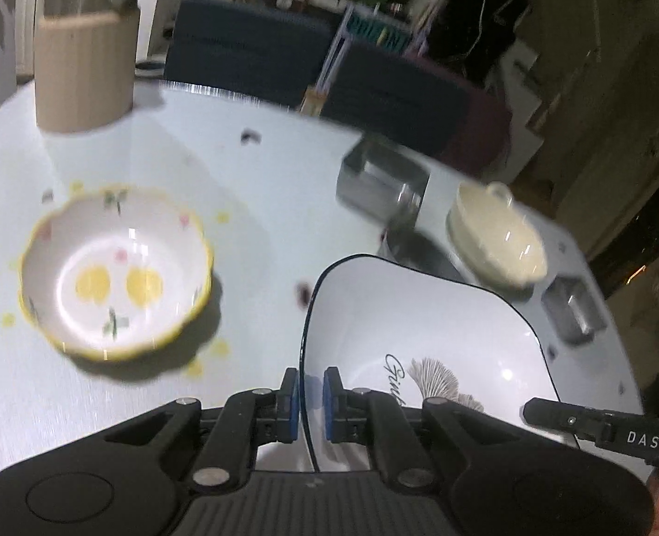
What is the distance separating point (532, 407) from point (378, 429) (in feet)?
0.548

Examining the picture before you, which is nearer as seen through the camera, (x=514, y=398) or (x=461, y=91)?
(x=514, y=398)

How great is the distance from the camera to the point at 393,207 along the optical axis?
0.391m

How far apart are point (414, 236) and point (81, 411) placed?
341 millimetres

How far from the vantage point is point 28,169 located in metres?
0.268

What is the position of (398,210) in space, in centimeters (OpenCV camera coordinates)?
(8.0, -6.7, 39.2)

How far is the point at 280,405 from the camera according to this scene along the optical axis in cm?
10.2

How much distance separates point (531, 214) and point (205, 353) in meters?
0.726

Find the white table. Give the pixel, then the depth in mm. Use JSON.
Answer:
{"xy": [268, 197], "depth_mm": 374}

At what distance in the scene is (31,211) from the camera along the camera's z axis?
0.802ft

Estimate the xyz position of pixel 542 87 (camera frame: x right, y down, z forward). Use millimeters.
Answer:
(1388, -1198, 1726)

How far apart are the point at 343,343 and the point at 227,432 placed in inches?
4.36

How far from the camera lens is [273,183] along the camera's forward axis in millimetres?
394

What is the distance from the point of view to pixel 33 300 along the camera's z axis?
17.3 centimetres

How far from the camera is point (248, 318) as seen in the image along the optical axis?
275mm

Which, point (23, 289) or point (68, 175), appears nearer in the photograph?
point (23, 289)

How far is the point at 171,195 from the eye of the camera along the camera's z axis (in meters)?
0.324

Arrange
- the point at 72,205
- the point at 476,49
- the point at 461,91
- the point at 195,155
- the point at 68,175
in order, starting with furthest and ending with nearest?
the point at 476,49
the point at 461,91
the point at 195,155
the point at 68,175
the point at 72,205

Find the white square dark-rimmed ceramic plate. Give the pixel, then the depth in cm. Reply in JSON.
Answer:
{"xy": [426, 327], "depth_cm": 21.0}
